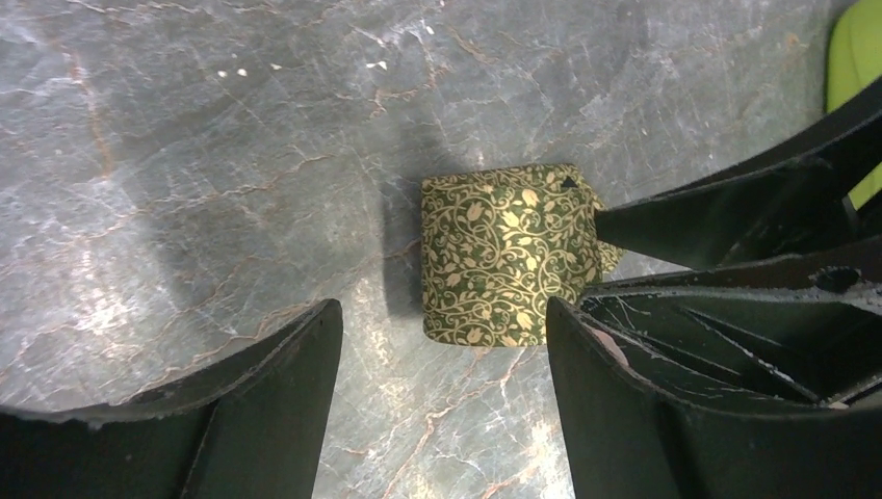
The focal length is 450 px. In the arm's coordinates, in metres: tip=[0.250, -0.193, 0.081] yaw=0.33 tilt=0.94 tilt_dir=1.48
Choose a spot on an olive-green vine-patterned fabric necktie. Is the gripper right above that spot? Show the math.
Olive-green vine-patterned fabric necktie: at (516, 252)
Spot straight below the gripper: (369, 284)
Gap right in the image ≈ 0.041 m
Gap up in the image ≈ 0.015 m
Image right, in the arm's axes = (cos(yaw), sin(yaw)) = (cos(0.33), sin(0.33)) = (0.946, 0.324)
Image up, in the arm's axes = (-sin(yaw), cos(yaw)) = (-0.324, 0.946)
Move = gap right × image right + gap up × image up = 0.041 × (0.946, 0.324) + 0.015 × (-0.324, 0.946) = (0.034, 0.027) m
Goal = tip + move = (0.250, -0.193) + (0.034, 0.027) = (0.284, -0.166) m
Distance to move = √(0.034² + 0.027²) = 0.043 m
Lined up (within 0.02 m)? 0.043 ≥ 0.02, so no
